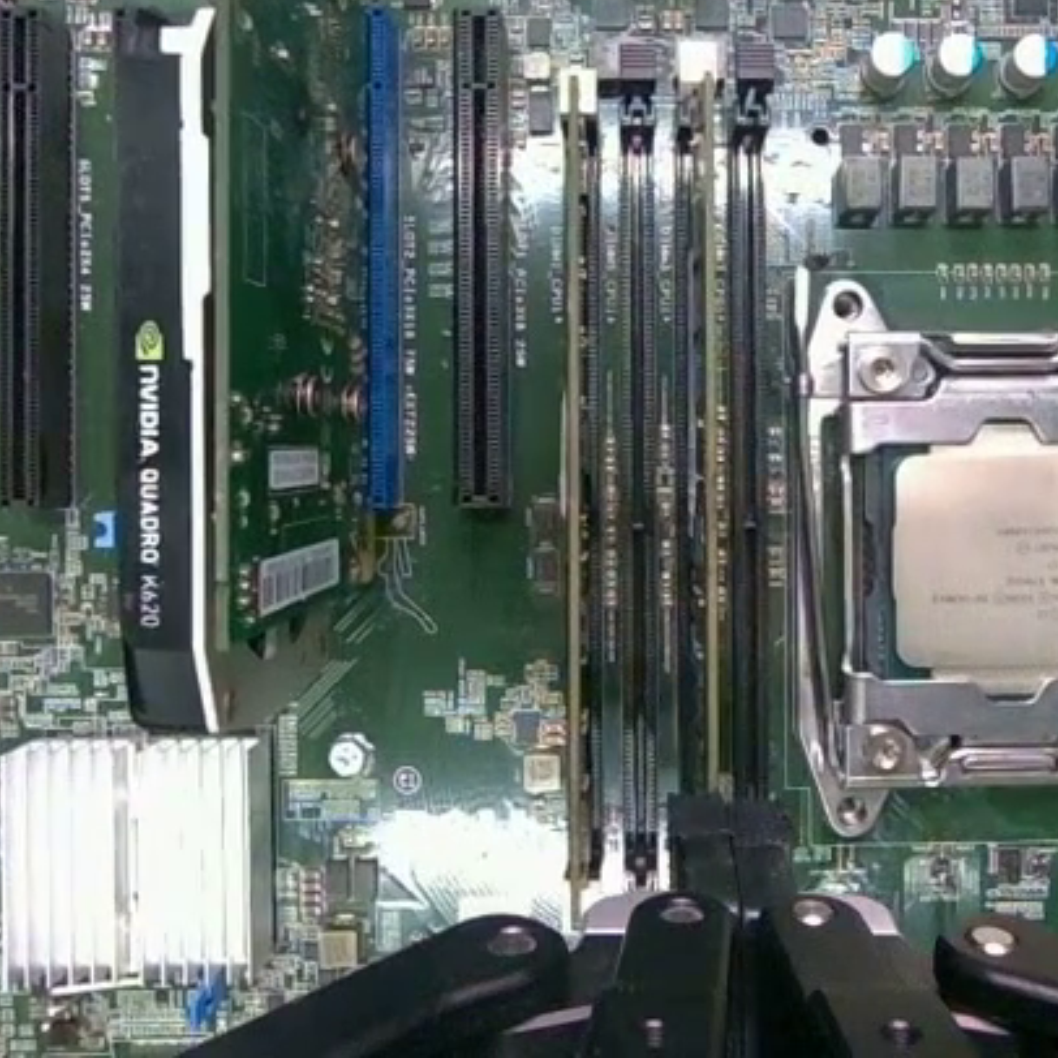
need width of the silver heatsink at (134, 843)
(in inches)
1.8 inches.
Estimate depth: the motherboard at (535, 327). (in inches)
7.6 inches.
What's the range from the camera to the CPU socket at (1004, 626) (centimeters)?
18.7 centimeters.
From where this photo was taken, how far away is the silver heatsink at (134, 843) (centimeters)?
18.0 centimeters.
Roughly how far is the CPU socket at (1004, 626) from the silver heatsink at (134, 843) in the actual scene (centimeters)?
15.9 centimeters.
